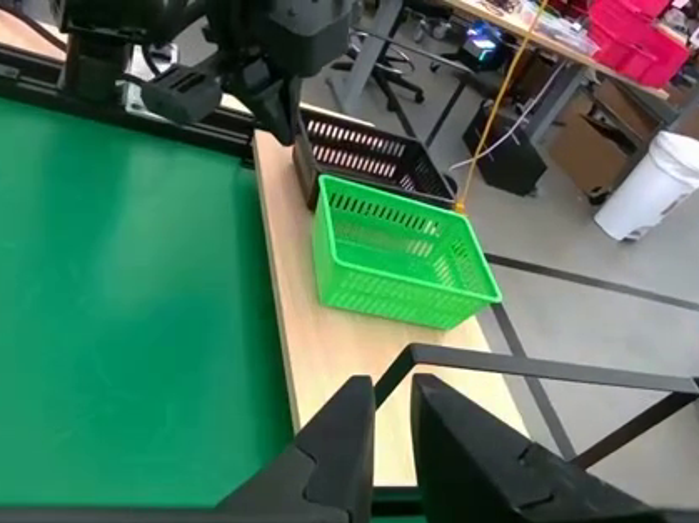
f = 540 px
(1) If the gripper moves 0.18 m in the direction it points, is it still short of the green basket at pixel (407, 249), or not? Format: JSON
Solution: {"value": true}
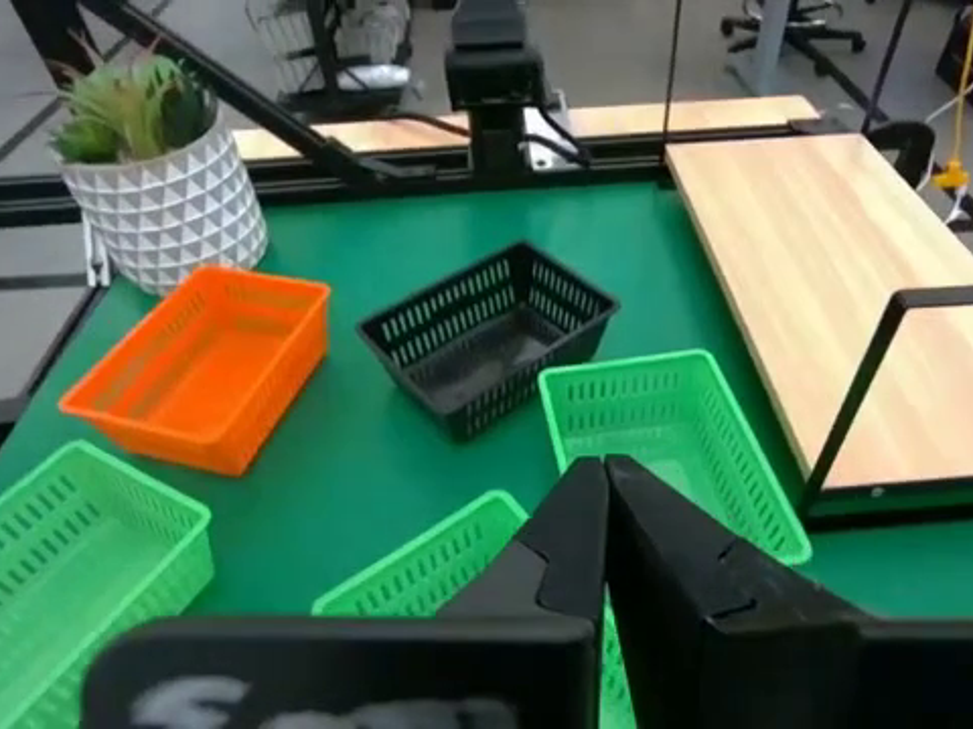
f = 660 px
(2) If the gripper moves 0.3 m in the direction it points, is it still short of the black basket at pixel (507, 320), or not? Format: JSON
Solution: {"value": true}
